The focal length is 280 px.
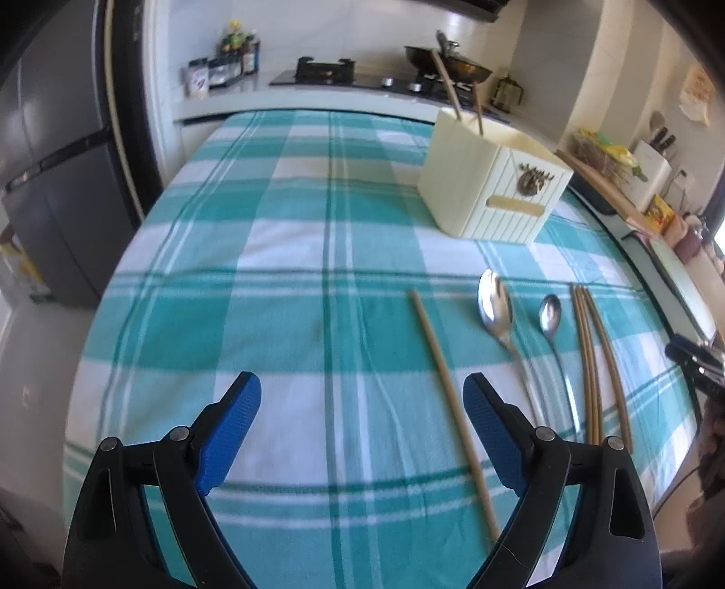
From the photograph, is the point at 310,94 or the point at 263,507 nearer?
the point at 263,507

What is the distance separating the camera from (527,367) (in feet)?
0.70

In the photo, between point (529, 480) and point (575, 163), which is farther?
point (575, 163)

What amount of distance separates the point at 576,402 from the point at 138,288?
1.402 ft

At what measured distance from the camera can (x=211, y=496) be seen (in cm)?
12.2

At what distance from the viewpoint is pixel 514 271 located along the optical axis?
11.53 inches

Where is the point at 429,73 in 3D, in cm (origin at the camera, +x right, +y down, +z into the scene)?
(23.8, -77.2, 69.9)

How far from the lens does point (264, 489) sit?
0.13m

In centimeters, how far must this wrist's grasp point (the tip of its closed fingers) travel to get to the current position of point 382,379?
6.7

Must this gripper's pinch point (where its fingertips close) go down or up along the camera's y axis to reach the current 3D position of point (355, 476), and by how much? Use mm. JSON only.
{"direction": "down", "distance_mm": 74}

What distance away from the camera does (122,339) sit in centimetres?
17.0

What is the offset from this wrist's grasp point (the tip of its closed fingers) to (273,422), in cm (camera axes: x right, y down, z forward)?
(-5.6, 4.4, 3.1)

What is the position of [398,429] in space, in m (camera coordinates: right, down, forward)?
(0.025, 0.086, 0.171)

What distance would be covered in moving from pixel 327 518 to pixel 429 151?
0.39 meters

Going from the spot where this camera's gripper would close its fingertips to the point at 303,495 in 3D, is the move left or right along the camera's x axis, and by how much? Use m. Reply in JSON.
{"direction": "left", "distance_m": 0.034}

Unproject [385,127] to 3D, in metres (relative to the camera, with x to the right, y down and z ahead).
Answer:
(0.056, -0.382, 0.535)

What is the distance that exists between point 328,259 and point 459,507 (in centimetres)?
23.1

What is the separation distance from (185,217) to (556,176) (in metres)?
0.43

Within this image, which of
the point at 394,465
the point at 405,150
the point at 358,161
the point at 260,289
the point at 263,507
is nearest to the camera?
the point at 263,507

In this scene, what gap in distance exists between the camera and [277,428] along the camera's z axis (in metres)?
0.16

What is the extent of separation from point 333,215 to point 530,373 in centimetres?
25.7

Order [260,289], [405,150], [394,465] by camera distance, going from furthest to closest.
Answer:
[405,150], [260,289], [394,465]

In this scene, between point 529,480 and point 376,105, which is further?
point 376,105

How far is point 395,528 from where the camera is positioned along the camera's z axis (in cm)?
12.7

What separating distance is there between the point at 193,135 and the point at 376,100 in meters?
0.48

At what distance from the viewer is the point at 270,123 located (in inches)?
19.45

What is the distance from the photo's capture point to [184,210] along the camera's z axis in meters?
0.28
